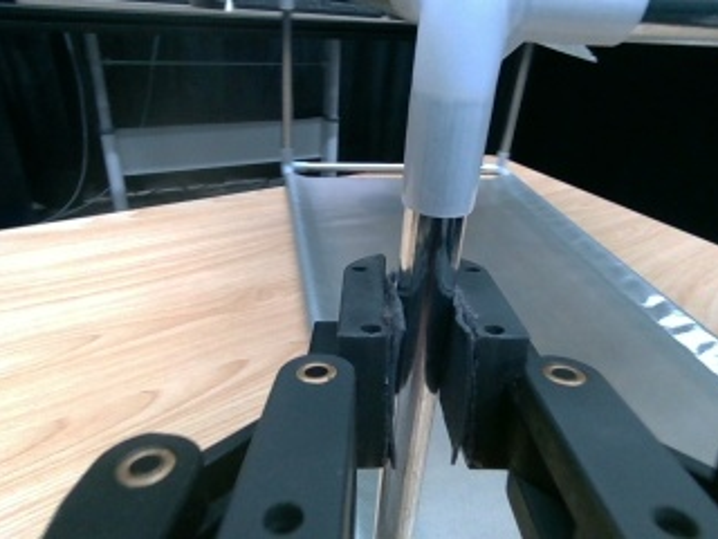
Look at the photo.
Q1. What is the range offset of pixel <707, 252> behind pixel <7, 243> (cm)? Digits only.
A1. 7.7

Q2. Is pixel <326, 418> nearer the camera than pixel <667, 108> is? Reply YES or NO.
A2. YES

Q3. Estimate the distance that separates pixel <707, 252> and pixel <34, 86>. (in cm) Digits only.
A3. 183.1

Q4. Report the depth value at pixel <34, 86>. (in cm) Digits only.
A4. 154.7

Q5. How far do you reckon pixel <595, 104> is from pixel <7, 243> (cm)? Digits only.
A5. 133.8

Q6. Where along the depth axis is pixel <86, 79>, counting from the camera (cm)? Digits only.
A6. 141.6

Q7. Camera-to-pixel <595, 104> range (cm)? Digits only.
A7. 127.7

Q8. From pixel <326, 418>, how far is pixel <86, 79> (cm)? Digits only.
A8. 166.8

